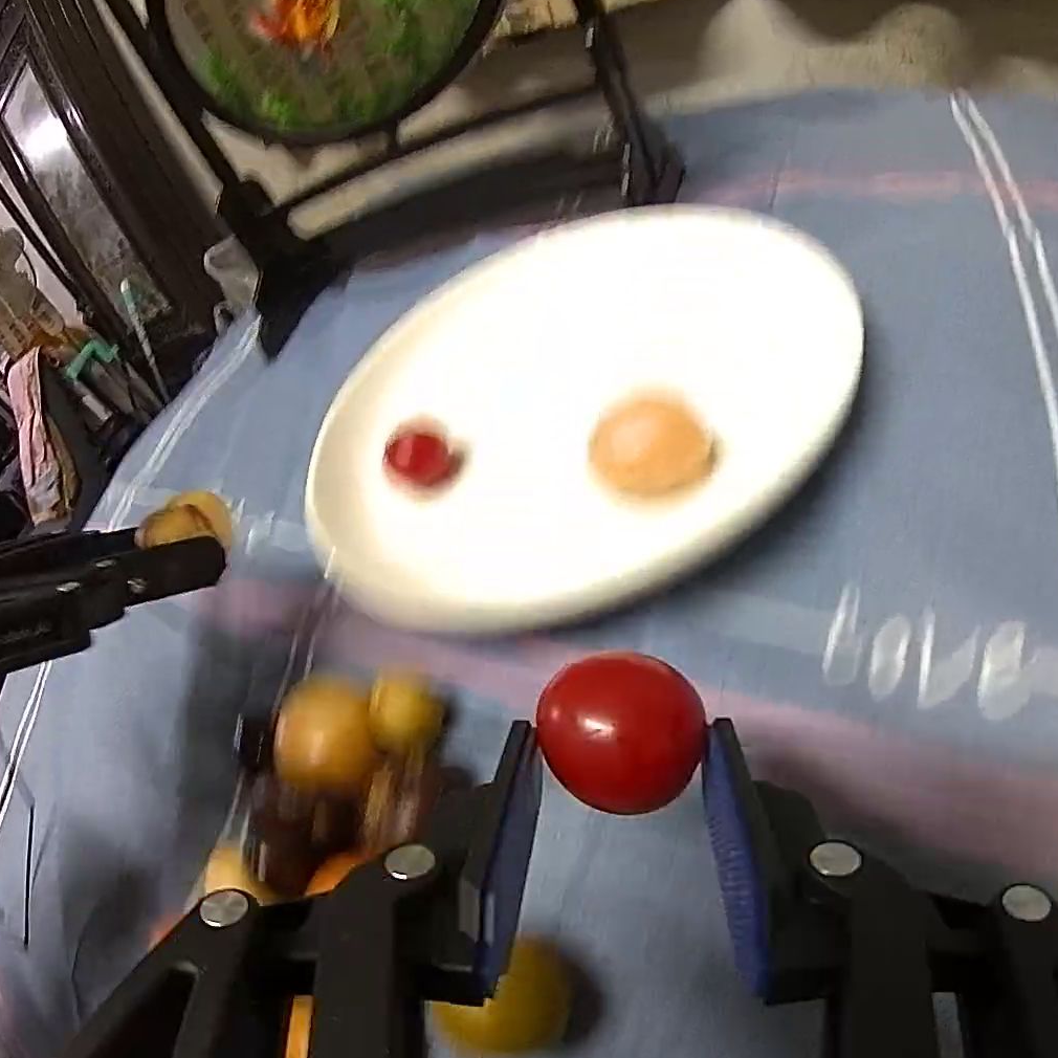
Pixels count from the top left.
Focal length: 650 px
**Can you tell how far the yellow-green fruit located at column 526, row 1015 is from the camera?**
Looks like 0.135m.

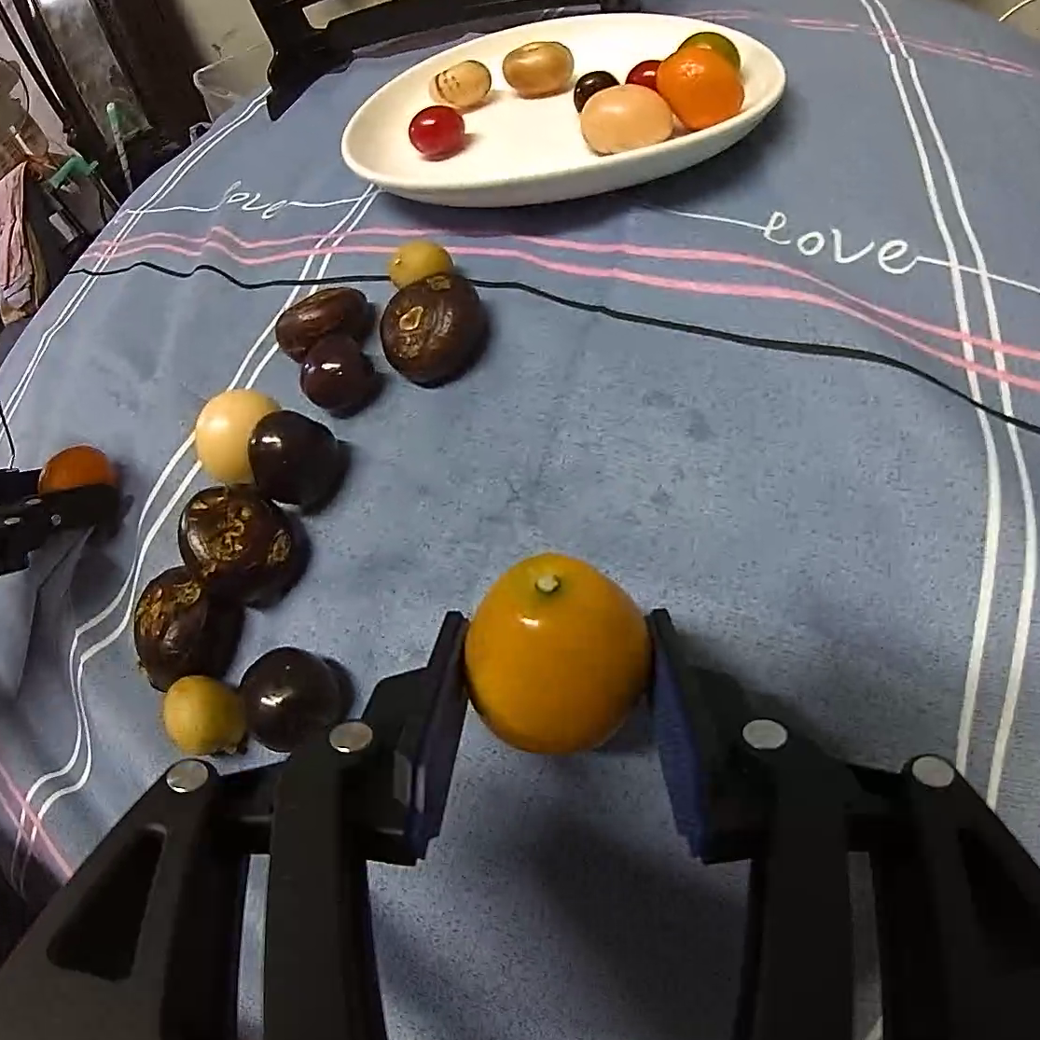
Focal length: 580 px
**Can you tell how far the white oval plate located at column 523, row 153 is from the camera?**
Looks like 0.272m.

